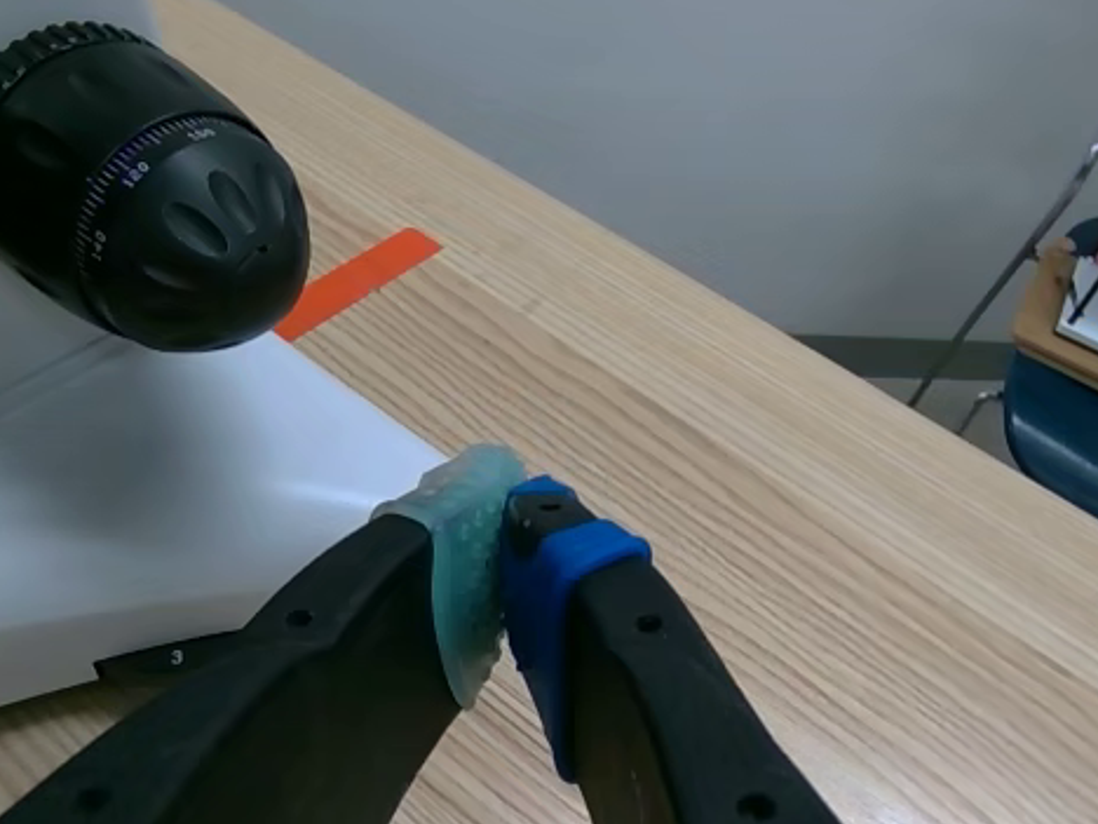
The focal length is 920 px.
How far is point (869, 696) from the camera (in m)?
0.28
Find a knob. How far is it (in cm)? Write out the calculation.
Pixel: (179, 198)
Endpoints: (53, 298), (211, 88)
Size in pixels = sqrt((211 - 53)^2 + (298 - 88)^2) = 263 px
Actual size: about 5.1 cm
Distance = focal length * actual size / size in pixels = 920 * 5.1 / 263 = 17.8 cm
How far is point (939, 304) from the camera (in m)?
1.28
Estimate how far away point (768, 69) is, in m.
1.07
